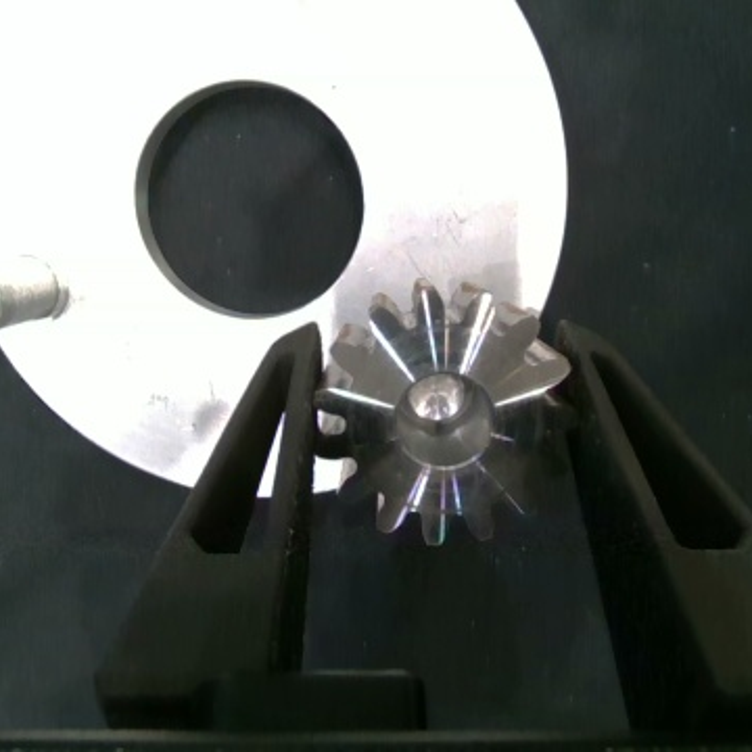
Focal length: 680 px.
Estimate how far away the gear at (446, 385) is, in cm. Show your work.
Actual size ≈ 3.9 cm
Endpoints: (408, 512), (476, 287)
Size in the image = √((476 - 408)² + (512 - 287)²) = 235 px
Distance from the camera = focal length · actual size / size in the image = 680 · 3.9 / 235 = 11.3 cm
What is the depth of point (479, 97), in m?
0.138
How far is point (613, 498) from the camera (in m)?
0.091
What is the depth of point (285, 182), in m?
0.151
